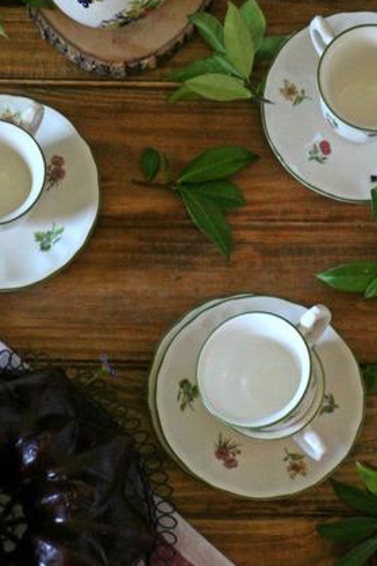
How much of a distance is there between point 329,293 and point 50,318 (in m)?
0.24

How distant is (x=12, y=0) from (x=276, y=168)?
0.28 meters

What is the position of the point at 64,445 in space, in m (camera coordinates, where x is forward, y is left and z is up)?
(0.84, 0.09, -0.12)

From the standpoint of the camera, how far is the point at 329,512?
3.23 feet

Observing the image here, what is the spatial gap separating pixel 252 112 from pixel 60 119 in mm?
171

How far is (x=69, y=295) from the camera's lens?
993 millimetres

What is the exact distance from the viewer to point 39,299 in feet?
3.25

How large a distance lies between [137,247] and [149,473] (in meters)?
0.20

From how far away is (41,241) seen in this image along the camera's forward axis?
972 mm

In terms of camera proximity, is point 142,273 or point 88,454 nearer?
point 88,454

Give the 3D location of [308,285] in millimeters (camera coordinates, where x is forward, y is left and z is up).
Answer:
(1004, -106, -2)

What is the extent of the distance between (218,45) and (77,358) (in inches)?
11.7

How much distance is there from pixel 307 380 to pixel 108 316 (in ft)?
0.64

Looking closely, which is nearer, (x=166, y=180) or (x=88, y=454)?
(x=88, y=454)

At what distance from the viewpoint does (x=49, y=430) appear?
84cm

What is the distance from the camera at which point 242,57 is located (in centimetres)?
97

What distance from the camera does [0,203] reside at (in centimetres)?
96

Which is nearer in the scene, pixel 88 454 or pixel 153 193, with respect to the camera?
pixel 88 454

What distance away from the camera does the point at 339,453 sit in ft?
3.12

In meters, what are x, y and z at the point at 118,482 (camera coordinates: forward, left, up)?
(0.85, 0.05, -0.15)

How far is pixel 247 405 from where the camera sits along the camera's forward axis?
94cm
